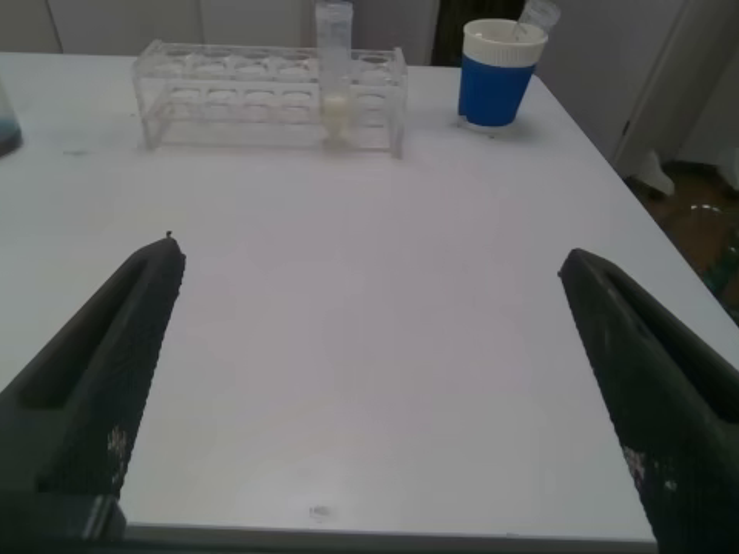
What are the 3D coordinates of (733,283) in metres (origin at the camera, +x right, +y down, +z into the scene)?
(1.045, 0.021, 1.513)

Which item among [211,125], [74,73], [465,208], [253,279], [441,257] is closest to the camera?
[253,279]

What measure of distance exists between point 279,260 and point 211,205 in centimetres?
9.0

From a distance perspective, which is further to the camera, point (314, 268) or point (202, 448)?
point (314, 268)

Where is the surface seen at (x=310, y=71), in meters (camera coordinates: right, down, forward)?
(-0.054, -0.187, 0.452)

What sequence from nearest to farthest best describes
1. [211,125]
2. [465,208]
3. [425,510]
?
[425,510]
[465,208]
[211,125]

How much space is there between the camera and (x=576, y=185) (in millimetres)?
452

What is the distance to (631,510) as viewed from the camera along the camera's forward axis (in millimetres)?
232

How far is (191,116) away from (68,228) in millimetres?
168

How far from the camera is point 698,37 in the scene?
1.459 meters

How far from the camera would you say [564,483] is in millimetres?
238

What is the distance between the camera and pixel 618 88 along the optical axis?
1497mm

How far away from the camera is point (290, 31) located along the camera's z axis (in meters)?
1.053

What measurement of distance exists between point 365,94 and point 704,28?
1453 mm

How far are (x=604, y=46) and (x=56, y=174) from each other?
1.485 metres

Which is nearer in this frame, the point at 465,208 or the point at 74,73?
the point at 465,208

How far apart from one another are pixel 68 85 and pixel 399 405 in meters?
0.542

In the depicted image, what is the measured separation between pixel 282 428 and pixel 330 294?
0.102m

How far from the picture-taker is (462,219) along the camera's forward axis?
400 millimetres

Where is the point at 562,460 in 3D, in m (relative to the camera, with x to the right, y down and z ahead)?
(0.093, 0.089, 0.247)

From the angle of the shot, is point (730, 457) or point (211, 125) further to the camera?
point (211, 125)

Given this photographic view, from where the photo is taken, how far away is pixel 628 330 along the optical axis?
9.7cm

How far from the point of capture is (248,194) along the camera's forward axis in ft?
1.329
